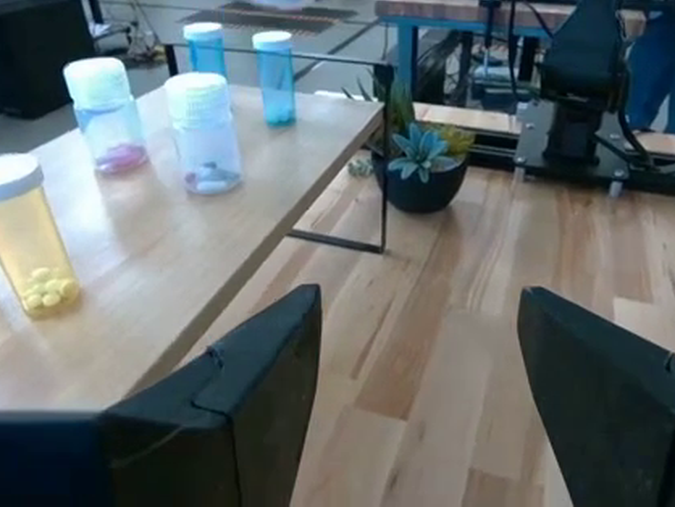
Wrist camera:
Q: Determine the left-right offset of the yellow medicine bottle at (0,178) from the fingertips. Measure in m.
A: 0.148 m left.
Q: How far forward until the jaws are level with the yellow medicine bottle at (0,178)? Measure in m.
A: 0.083 m.
